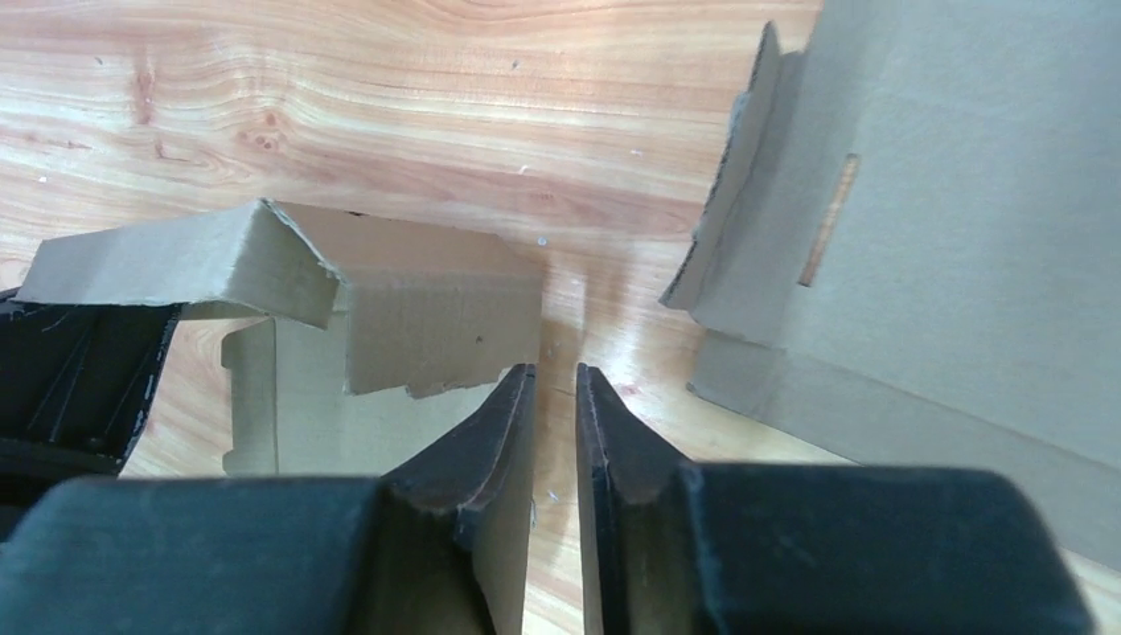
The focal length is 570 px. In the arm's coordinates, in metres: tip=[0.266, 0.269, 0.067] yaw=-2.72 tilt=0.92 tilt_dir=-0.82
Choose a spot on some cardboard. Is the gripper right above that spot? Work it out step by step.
Cardboard: pixel (904, 300)
Where the gripper would land: (599, 362)
Offset right in the picture ≈ 0.092 m
Offset up in the picture ≈ 0.021 m
Picture right, in the arm's axes = (cos(yaw), sin(yaw)) = (cos(-2.72), sin(-2.72)) = (-0.912, -0.409)
Picture up, in the arm's axes = (-sin(yaw), cos(yaw)) = (0.409, -0.912)
Move = offset right * picture right + offset up * picture up = 0.092 * (-0.912, -0.409) + 0.021 * (0.409, -0.912) = (-0.075, -0.057) m
Target = tip + move = (0.266, 0.269) + (-0.075, -0.057) = (0.191, 0.212) m
Length of the move = sqrt((-0.075)^2 + (-0.057)^2) = 0.094 m
Lined up (within 0.02 m)? 0.094 >= 0.02, so no
